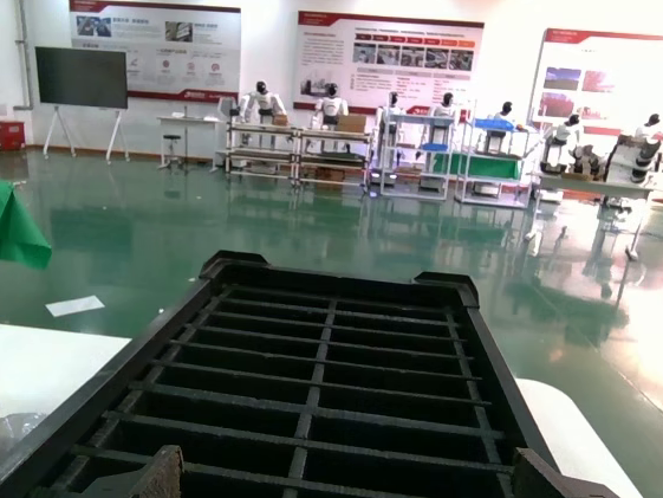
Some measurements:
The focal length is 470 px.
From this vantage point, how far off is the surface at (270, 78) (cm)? 622.1 centimetres
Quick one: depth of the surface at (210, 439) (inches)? 12.9 inches
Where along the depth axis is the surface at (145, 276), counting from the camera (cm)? 288.4 centimetres
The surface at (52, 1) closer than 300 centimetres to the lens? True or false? false
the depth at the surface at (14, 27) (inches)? 243.9 inches
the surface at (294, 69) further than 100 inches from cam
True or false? true
